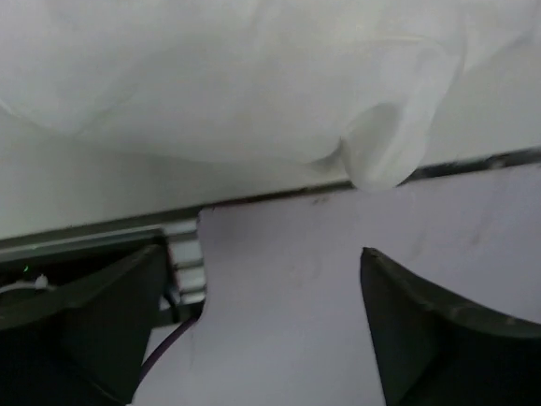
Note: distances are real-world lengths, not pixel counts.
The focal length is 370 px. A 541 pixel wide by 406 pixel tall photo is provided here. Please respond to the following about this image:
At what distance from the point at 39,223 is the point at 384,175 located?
0.806 feet

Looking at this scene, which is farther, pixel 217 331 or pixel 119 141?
pixel 217 331

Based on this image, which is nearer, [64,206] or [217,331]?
[64,206]

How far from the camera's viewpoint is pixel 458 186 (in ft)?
0.991

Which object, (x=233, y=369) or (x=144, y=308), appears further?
(x=233, y=369)

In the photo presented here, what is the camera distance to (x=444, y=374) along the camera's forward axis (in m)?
0.073

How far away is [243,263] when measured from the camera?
0.299m

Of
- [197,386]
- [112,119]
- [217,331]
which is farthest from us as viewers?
[197,386]

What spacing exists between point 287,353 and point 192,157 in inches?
9.83

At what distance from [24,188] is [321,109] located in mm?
193

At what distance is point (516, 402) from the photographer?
2.18 inches

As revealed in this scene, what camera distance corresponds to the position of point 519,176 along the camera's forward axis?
31.1 centimetres

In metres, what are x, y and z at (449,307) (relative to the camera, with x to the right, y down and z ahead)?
(0.041, 0.024, 0.083)

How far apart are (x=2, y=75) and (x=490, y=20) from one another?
0.282 meters

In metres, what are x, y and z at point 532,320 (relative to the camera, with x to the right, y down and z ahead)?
(0.346, 0.155, 0.472)

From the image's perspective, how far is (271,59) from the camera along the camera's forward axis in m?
0.215

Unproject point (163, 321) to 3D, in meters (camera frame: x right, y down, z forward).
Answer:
(-0.093, 0.104, 0.318)

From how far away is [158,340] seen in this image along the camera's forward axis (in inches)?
13.08

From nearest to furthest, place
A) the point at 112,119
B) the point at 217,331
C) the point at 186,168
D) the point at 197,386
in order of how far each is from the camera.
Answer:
1. the point at 112,119
2. the point at 186,168
3. the point at 217,331
4. the point at 197,386

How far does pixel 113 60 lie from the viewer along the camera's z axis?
0.198 m

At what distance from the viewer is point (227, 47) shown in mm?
206

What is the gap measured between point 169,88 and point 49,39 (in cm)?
6.2

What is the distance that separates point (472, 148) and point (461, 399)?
263mm
